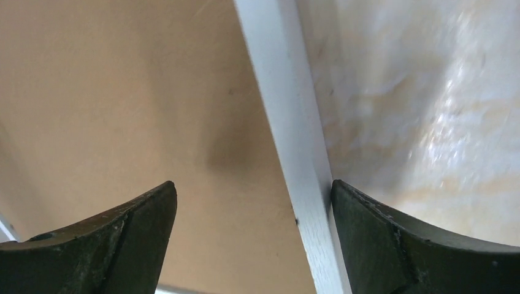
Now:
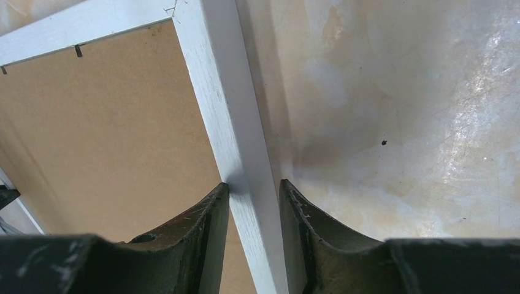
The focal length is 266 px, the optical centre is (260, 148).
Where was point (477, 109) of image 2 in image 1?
out of view
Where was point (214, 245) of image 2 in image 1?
on the gripper
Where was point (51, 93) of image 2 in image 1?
out of view
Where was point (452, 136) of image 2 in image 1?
out of view
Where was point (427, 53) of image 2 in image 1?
out of view
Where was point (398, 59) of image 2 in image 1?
out of view
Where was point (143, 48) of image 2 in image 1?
out of view
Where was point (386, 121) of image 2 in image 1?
out of view
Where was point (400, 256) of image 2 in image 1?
on the gripper
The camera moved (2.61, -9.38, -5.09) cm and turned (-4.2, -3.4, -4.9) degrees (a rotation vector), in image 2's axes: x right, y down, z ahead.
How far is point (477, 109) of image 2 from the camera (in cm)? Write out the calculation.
Match in image 1: out of view, so can't triangulate
Estimated depth ≈ 9.8 cm
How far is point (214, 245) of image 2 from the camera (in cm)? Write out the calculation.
Match in image 1: it moves with the camera, so can't triangulate
Estimated depth ≈ 9.9 cm
